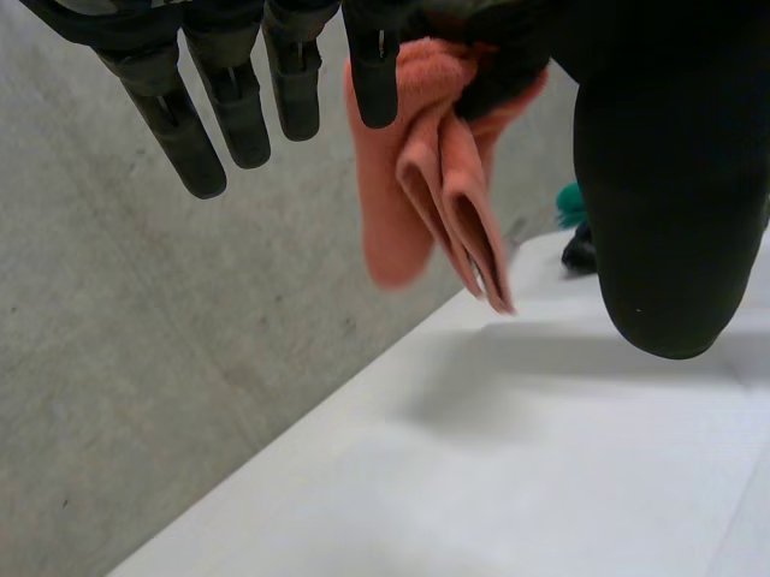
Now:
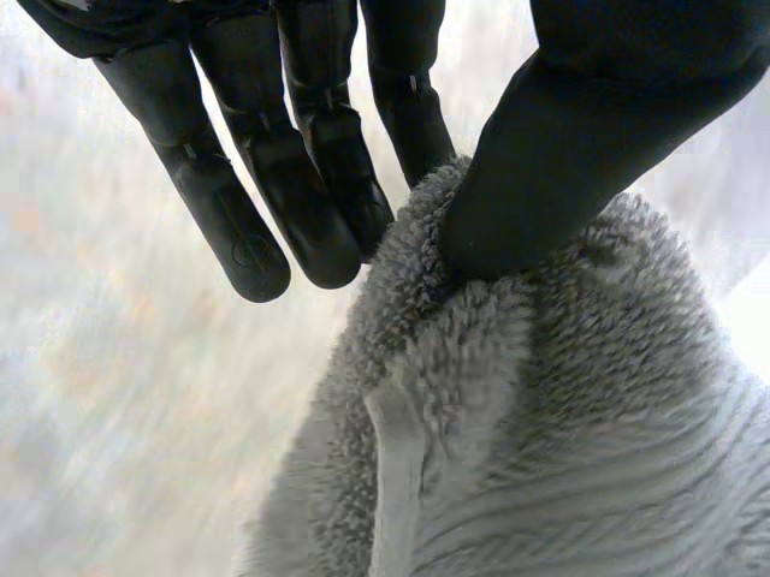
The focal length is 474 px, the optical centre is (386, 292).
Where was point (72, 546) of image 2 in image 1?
out of view
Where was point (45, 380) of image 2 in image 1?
out of view
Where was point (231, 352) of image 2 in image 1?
out of view
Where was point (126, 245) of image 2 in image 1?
out of view
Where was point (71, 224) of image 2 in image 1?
out of view
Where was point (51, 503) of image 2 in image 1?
out of view
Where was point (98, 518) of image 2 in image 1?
out of view
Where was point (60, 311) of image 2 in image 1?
out of view
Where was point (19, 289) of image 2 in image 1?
out of view
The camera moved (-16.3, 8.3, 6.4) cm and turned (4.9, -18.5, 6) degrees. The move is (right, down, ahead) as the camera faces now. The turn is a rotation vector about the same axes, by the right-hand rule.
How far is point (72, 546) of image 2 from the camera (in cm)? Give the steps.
In image 1: out of view, so can't triangulate
Depth by eye: about 45.7 cm
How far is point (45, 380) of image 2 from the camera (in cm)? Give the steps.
In image 1: out of view, so can't triangulate
Depth by eye: about 47.7 cm
